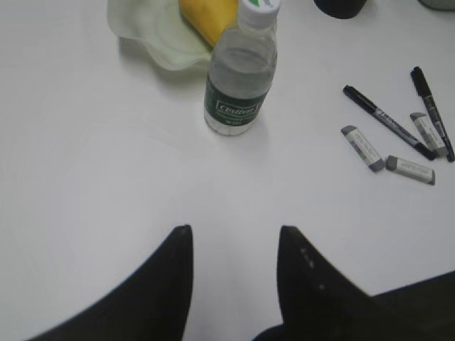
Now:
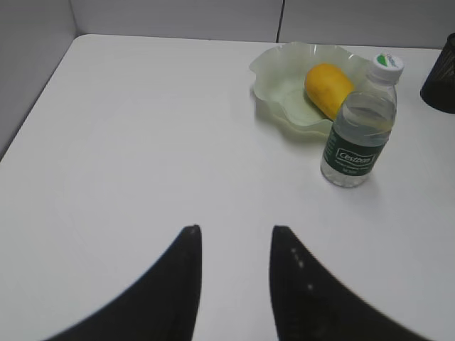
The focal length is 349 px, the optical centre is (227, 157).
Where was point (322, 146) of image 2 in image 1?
[204, 88]
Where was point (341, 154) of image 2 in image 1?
[221, 107]
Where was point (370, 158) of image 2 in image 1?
[253, 108]
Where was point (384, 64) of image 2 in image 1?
[256, 3]
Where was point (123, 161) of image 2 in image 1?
out of view
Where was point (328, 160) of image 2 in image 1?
[210, 111]
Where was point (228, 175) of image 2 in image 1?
[92, 143]
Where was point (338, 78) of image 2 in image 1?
out of view
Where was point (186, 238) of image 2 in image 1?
on the gripper
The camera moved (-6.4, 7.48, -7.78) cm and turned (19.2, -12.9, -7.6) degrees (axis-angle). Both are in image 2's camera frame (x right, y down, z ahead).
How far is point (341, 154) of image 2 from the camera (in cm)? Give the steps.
In image 1: (221, 107)
Lens distortion: small
Corrected for the turn = (221, 107) rotated by (-19.2, 12.9, 7.6) degrees = (300, 231)
Disparity in y = 231 − 154 = 77 px
Pixels from centre = 231 − 157 = 74 px
Depth = (focal length × move down − pixels from centre × move ahead) / disparity = (349 × 7.48 − 74 × (-7.78)) / 77 = (2610.52 − (-575.72)) / 77 = 3186.24 / 77 = 41.4 cm
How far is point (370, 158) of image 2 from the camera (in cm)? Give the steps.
In image 1: (253, 108)
Lens distortion: small
Corrected for the turn = (253, 108) rotated by (-19.2, 12.9, 7.6) degrees = (335, 236)
Disparity in y = 236 − 158 = 78 px
Pixels from centre = 236 − 157 = 79 px
Depth = (focal length × move down − pixels from centre × move ahead) / disparity = (349 × 7.48 − 79 × (-7.78)) / 78 = (2610.52 − (-614.62)) / 78 = 3225.14 / 78 = 41.3 cm
